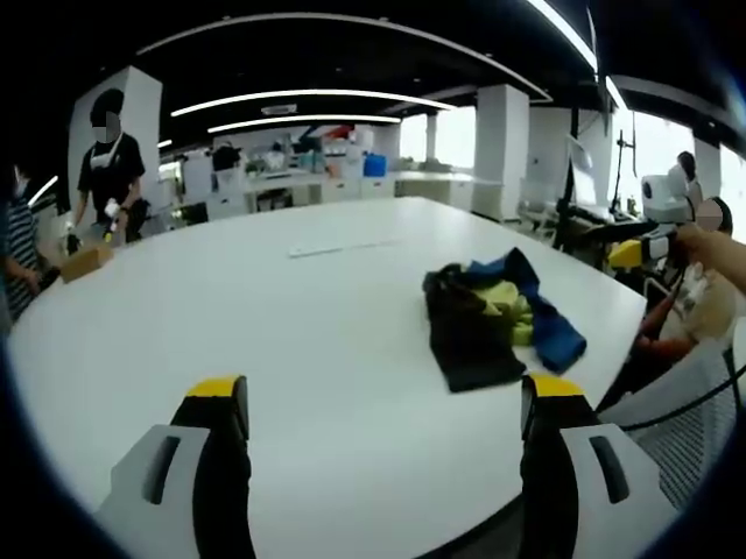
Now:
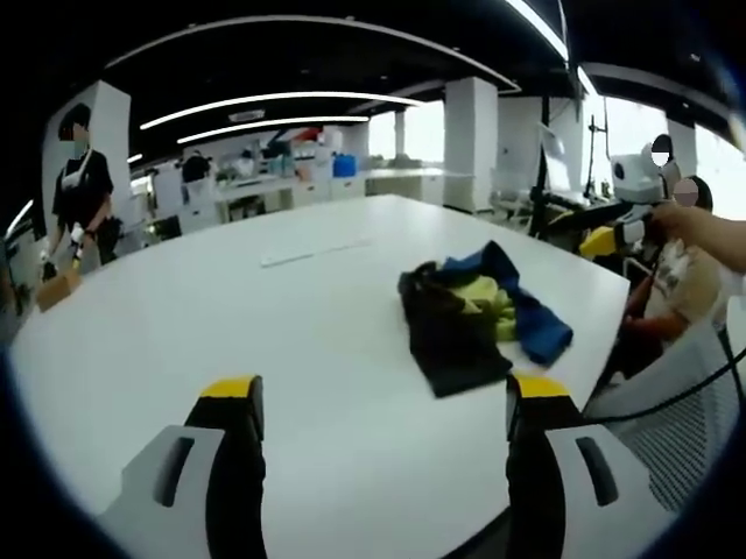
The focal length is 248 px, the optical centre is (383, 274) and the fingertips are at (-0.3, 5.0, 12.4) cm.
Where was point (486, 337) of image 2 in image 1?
[504, 339]
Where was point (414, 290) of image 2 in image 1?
[439, 289]
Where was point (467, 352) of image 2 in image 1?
[485, 351]
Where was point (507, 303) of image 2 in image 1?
[526, 309]
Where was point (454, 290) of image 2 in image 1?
[477, 292]
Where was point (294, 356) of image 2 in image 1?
[314, 346]
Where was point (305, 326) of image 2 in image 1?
[329, 317]
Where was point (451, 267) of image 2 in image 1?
[475, 270]
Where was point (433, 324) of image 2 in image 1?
[454, 322]
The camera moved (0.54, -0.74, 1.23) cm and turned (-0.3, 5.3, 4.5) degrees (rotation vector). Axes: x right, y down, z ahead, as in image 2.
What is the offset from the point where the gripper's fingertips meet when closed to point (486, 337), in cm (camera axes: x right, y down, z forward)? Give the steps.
Same point in image 1: (504, 339)
Lens distortion: too large to triangulate
Depth ≈ 27.7 cm
Right of the camera ≈ 12.6 cm
Down from the camera ≈ 7.7 cm
From the fingertips = (right, down, depth) - fingertips = (12.6, 7.7, 27.7) - (-0.3, 5.0, 12.4) = (12.9, 2.7, 15.3) cm
Between the fingers? no
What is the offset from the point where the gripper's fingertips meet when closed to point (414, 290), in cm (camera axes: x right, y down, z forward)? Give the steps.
Same point in image 1: (439, 289)
Lens distortion: small
With the camera's turn undone = (439, 289) rotated by (0.3, -5.3, -4.5) degrees = (416, 284)
Parallax in y = 284 - 290 = -6 px, too small to triangulate
Depth ≈ 30.9 cm
Right of the camera ≈ 4.0 cm
Down from the camera ≈ 2.1 cm
From the fingertips = (right, down, depth) - fingertips = (4.0, 2.1, 30.9) - (-0.3, 5.0, 12.4) = (4.3, -2.9, 18.5) cm
Between the fingers? no
